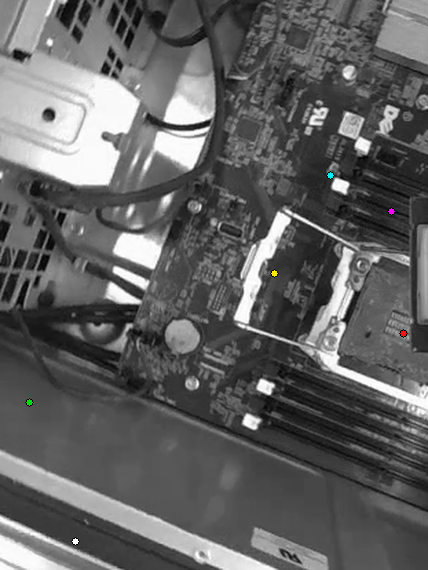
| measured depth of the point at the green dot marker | 24.7 cm |
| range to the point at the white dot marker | 16.7 cm |
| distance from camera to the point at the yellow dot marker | 30.7 cm |
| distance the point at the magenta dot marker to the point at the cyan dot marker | 3.9 cm |
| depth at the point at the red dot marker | 29.1 cm |
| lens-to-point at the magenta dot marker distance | 29.4 cm |
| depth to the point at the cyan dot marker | 30.3 cm |
